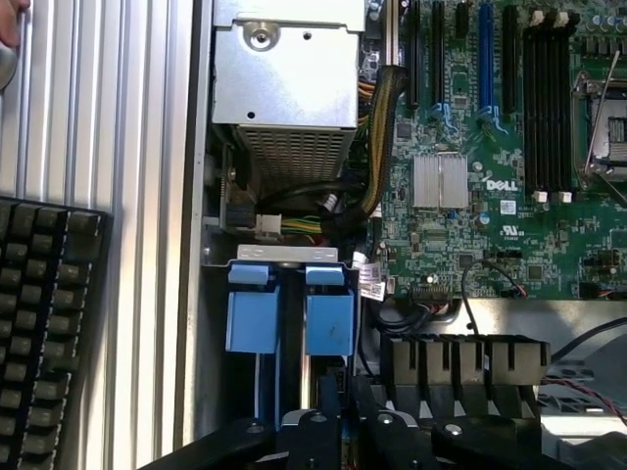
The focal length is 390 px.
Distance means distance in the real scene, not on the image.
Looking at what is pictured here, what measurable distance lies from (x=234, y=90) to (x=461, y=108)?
0.729 ft

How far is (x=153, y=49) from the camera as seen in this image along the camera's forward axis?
13.15 inches

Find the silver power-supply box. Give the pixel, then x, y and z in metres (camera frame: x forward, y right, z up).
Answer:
(284, 88), at (0.164, -0.012, 0.064)

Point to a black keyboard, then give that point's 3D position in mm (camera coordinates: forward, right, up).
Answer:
[49,333], at (284, -196, -70)

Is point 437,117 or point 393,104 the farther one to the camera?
point 437,117

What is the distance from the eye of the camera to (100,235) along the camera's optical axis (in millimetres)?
299

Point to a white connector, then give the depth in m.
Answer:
(266, 225), 0.221 m

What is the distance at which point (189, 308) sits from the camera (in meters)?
0.152

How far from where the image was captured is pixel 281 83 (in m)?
0.164

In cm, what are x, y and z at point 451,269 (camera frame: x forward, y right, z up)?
(30.7, 11.0, -2.4)

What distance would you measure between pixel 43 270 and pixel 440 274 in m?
0.302

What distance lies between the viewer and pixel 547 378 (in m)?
0.296

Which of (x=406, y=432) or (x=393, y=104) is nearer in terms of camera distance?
(x=406, y=432)

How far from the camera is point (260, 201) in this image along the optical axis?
237 millimetres

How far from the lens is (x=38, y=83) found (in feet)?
1.071

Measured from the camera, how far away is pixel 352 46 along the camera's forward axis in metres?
0.166

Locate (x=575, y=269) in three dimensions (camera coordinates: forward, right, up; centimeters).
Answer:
(31.1, 21.4, -2.5)

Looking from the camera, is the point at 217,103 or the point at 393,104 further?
the point at 393,104

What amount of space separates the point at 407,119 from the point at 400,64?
46 mm

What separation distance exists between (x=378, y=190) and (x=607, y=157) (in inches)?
8.76
